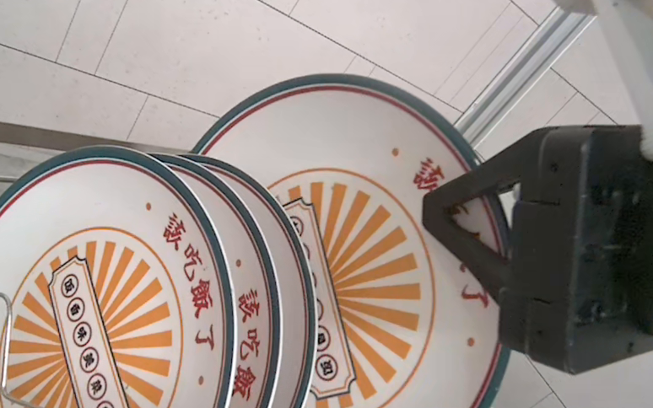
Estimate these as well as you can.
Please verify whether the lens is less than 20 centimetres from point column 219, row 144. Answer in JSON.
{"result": false}

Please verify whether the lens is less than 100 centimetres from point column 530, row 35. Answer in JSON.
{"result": true}

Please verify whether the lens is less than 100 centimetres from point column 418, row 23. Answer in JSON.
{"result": true}

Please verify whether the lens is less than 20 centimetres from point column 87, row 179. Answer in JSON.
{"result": false}

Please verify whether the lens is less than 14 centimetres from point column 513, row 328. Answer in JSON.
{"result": false}

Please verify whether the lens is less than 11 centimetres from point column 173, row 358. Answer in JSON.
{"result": false}

